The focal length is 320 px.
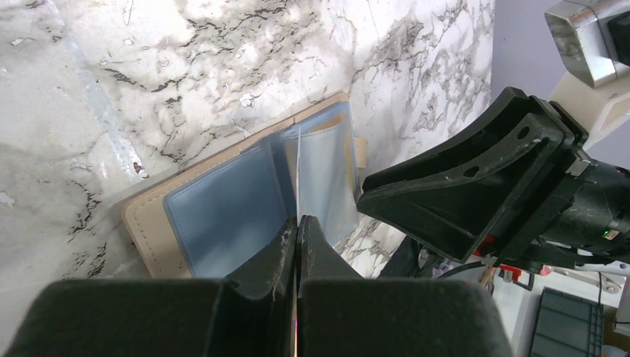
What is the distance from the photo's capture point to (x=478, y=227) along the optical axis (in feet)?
0.660

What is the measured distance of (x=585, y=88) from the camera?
6.78 inches

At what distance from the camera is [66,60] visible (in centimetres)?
10.3

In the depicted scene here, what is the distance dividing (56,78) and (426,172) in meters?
0.206

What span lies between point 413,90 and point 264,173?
20.6 centimetres

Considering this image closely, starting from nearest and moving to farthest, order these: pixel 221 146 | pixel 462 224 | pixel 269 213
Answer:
pixel 221 146 → pixel 269 213 → pixel 462 224

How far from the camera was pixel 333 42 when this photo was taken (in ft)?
0.681

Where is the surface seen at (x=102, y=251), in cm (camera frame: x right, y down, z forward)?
(-8.2, 2.6, 12.1)

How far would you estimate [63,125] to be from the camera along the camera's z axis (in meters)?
0.105

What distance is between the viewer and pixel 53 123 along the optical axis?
4.06 inches

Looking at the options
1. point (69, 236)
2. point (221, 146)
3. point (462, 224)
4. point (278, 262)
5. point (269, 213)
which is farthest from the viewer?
point (462, 224)

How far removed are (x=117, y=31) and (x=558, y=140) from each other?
0.197 metres

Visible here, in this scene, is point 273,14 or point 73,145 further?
point 273,14

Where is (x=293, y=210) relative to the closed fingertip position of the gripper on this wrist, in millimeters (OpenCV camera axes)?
(-7, -2, 46)

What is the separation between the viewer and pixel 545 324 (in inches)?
87.48

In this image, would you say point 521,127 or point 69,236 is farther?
point 521,127

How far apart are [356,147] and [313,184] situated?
5.2cm

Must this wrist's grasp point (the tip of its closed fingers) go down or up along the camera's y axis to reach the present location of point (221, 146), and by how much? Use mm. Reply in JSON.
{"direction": "up", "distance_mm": 36}

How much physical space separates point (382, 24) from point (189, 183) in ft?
0.652

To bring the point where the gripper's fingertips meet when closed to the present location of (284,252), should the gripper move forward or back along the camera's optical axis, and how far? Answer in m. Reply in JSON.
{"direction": "back", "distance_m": 0.052}

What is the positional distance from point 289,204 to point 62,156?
4.40 inches

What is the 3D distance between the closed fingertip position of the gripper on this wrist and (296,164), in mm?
50

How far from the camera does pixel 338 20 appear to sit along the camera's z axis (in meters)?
0.208

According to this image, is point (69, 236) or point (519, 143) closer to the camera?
point (69, 236)

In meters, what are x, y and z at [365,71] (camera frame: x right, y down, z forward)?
(0.035, -0.084, 0.242)

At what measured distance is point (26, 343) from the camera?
0.030m

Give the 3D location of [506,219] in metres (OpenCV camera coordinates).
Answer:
(0.113, 0.022, 0.193)
